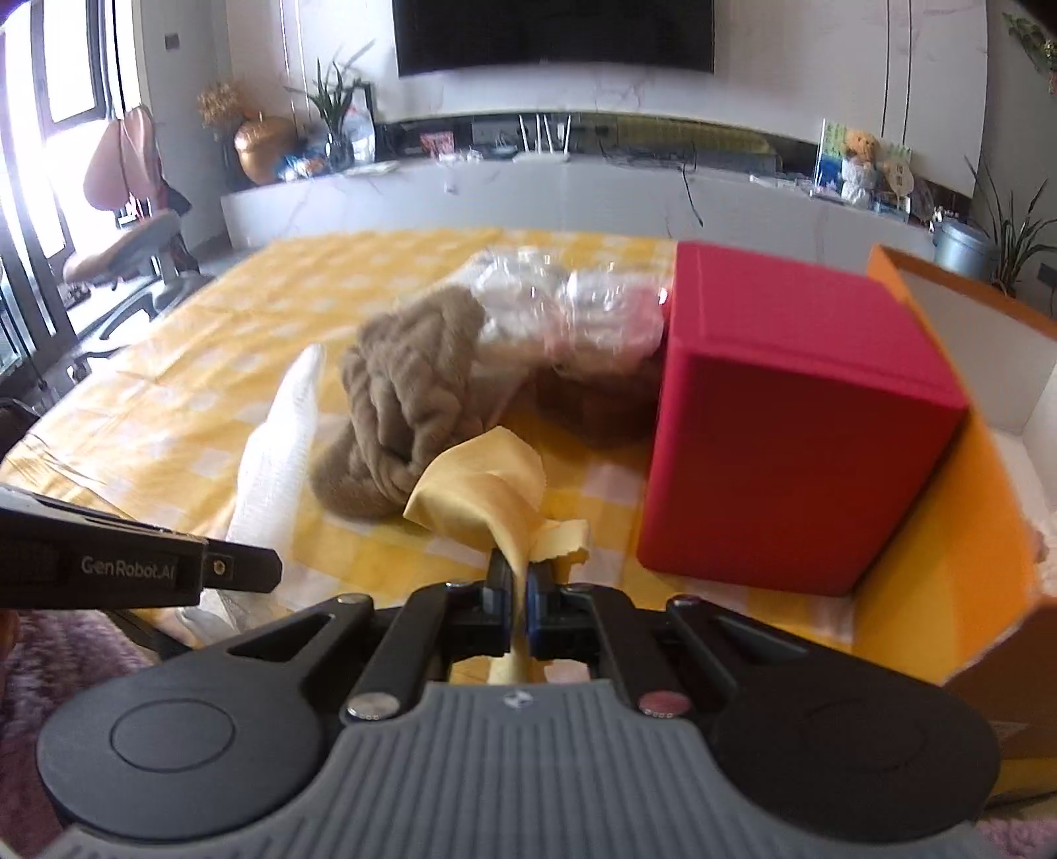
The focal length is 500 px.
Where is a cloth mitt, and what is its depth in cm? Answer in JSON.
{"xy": [405, 371], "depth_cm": 23.1}
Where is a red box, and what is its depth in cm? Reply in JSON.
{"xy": [812, 407], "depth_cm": 14.2}
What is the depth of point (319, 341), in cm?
39.7
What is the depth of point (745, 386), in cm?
14.6
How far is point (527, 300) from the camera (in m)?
0.23
